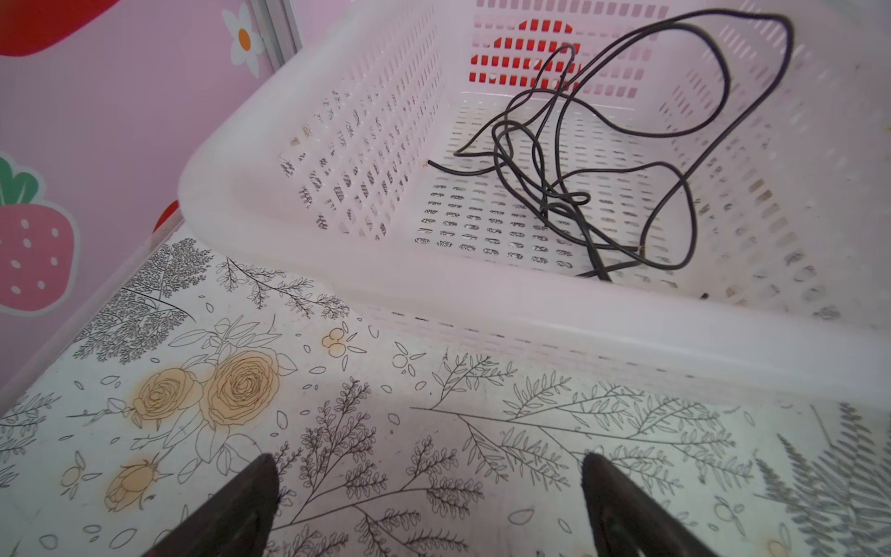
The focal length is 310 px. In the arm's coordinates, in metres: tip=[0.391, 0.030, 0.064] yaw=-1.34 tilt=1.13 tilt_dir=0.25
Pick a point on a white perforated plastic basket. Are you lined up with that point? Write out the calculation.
White perforated plastic basket: pixel (311, 190)
Going straight down, the gripper lands at: (434, 498)
Gap right in the picture ≈ -0.050 m
Gap up in the picture ≈ 0.100 m
Picture right, in the arm's axes = (cos(yaw), sin(yaw)) = (cos(-1.34), sin(-1.34)) = (0.229, -0.973)
Picture up, in the arm's axes = (-sin(yaw), cos(yaw)) = (0.973, 0.229)
Move = gap right * picture right + gap up * picture up = -0.050 * (0.229, -0.973) + 0.100 * (0.973, 0.229) = (0.086, 0.072) m
Goal = tip + move = (0.391, 0.030) + (0.086, 0.072) = (0.477, 0.102) m
Distance to move = sqrt(0.086^2 + 0.072^2) = 0.112 m
Lined up (within 0.02 m)? 0.112 >= 0.02, so no
